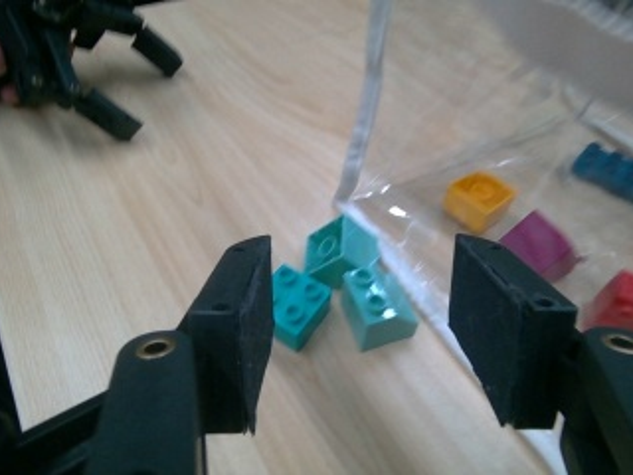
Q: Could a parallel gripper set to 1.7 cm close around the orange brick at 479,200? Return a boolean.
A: false
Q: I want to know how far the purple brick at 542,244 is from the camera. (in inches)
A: From the viewpoint of this photo, the purple brick at 542,244 is 9.6 in away.
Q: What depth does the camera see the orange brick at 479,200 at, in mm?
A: Looking through the camera, the orange brick at 479,200 is about 266 mm away.
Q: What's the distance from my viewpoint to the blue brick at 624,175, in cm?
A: Seen from the camera, the blue brick at 624,175 lies at a depth of 30.5 cm.
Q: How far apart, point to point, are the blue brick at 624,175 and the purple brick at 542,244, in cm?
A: The direct distance between the blue brick at 624,175 and the purple brick at 542,244 works out to 11.8 cm.
